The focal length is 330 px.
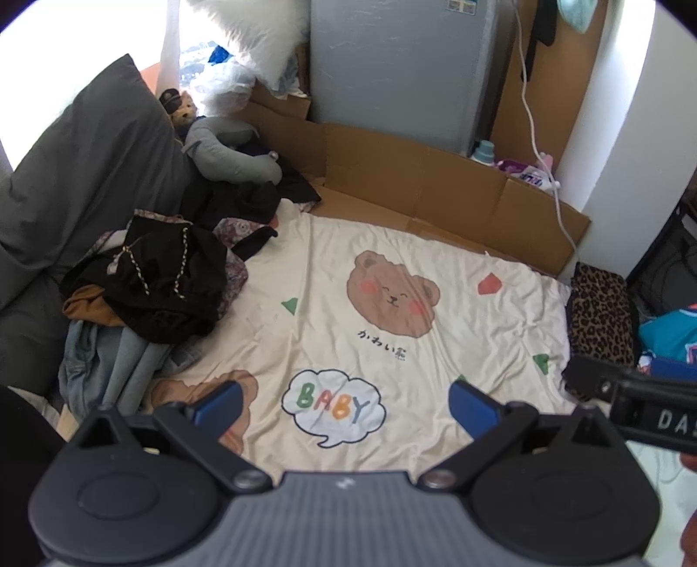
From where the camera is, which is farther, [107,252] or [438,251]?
[438,251]

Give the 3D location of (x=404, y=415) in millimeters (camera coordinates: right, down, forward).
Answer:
(107, 187, 546)

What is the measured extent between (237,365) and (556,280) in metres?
0.811

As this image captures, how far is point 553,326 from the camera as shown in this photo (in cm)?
65.9

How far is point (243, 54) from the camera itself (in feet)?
2.080

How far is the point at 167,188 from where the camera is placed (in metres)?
0.669

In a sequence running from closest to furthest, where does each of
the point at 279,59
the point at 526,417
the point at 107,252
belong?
1. the point at 526,417
2. the point at 107,252
3. the point at 279,59

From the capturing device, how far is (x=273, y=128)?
0.843 m

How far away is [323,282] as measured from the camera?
27.97 inches

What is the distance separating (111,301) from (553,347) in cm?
93.3

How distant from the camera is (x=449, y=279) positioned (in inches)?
28.93

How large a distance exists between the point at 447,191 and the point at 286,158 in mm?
494

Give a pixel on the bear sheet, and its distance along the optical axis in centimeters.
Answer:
[392,270], 74.2 centimeters

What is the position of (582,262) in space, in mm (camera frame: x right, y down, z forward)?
(622, -122, 670)

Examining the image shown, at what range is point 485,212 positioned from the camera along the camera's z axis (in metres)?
0.767

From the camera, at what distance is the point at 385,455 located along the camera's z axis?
49.9 centimetres

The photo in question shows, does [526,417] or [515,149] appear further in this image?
[515,149]

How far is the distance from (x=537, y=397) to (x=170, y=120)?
3.687ft
